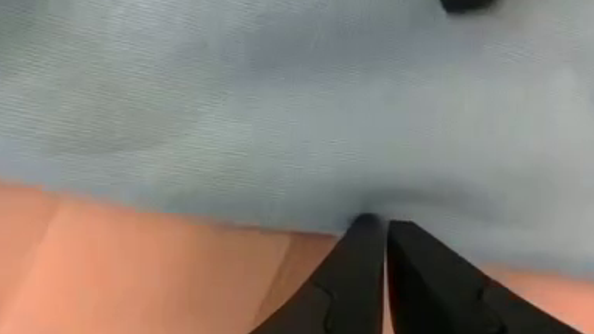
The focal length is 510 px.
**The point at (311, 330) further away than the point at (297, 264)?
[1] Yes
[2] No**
2

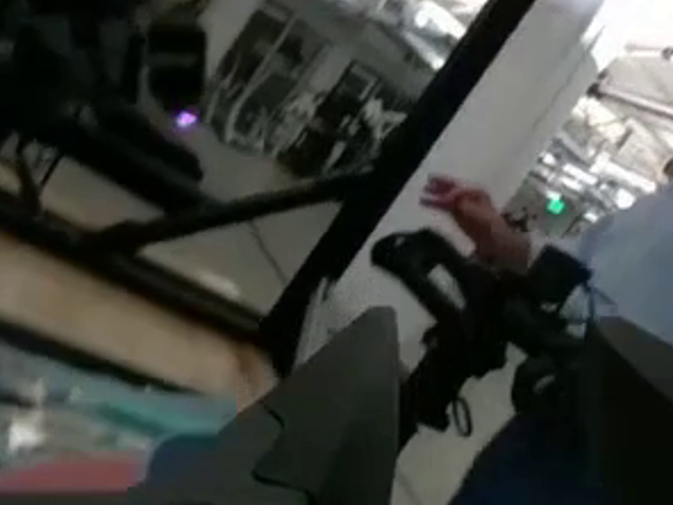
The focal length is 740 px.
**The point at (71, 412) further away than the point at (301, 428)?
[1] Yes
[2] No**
1

